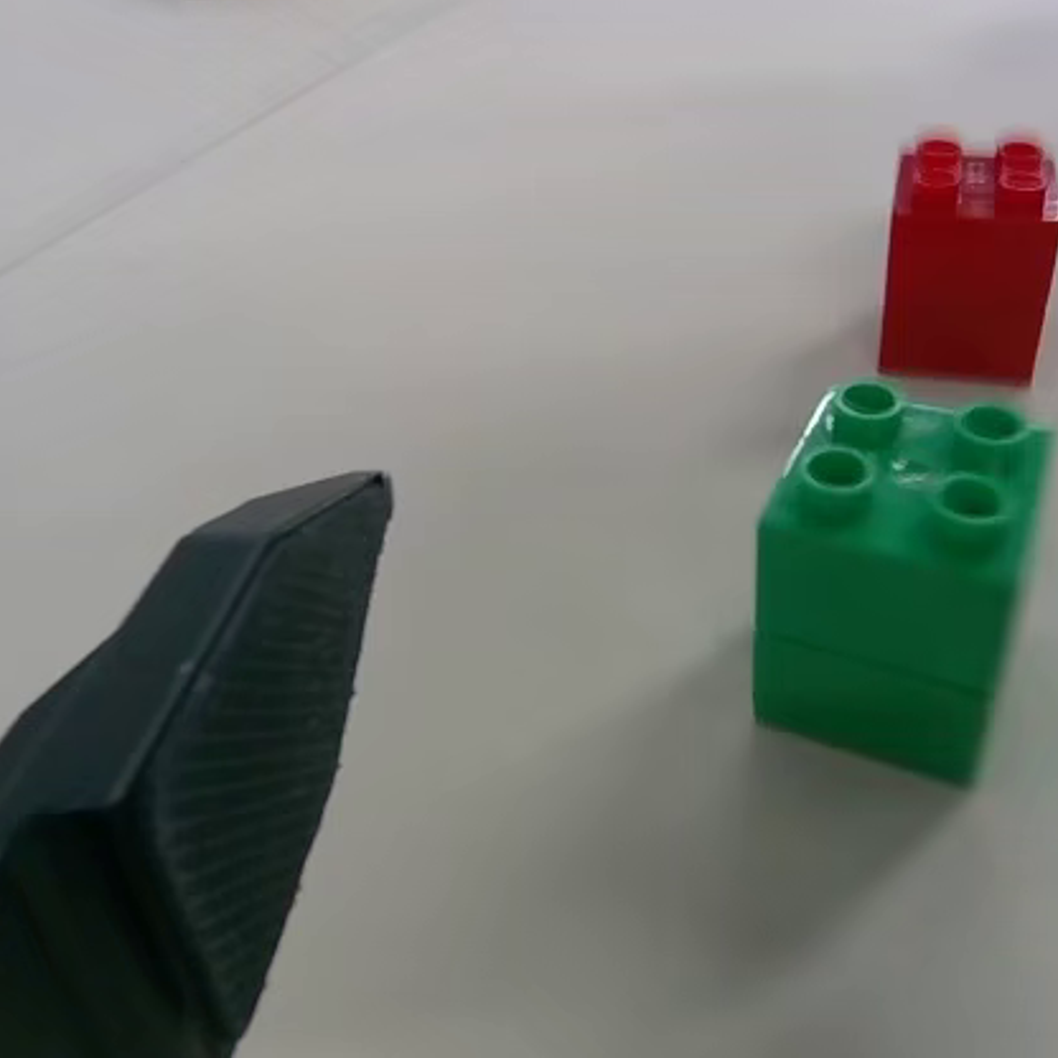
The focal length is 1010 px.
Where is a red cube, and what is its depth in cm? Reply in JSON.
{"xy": [972, 258], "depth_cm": 19.8}
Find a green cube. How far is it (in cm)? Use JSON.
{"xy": [899, 576], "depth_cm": 12.0}
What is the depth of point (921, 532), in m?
0.121
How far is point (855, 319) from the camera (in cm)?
23.2
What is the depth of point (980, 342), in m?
0.207
